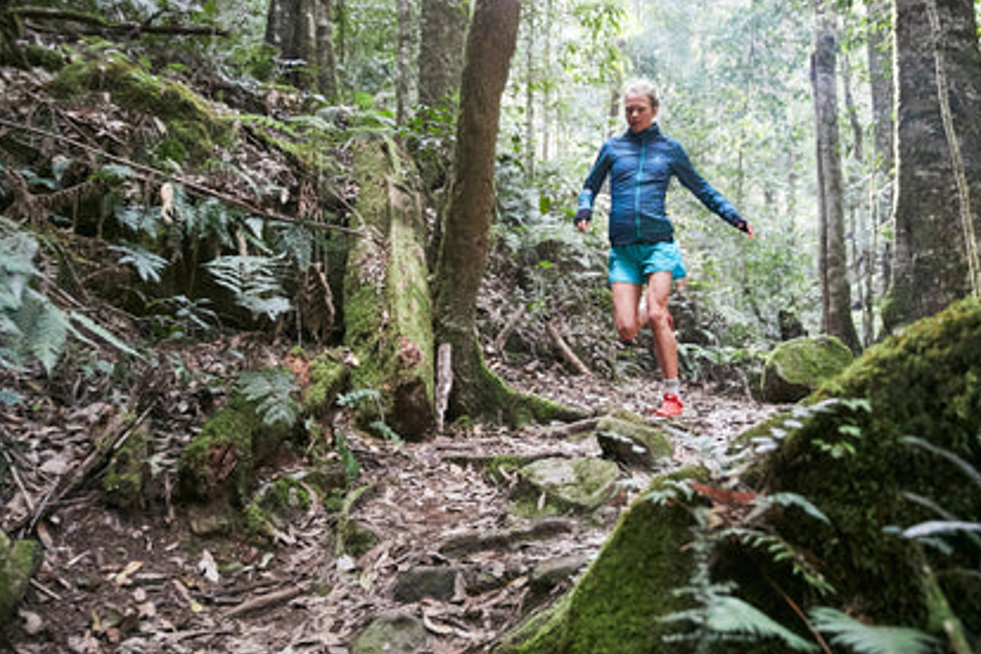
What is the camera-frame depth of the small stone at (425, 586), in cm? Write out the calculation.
Opposite edges: (393, 585), (457, 581)
Physical size across the line of sight ~ 30.8 cm
Apparent size = sqrt((457 - 393)**2 + (585 - 581)**2) = 64 px
Focal length ~ 640 px
Depth = focal length * physical size / apparent size = 640 * 30.8 / 64 = 308.0 cm
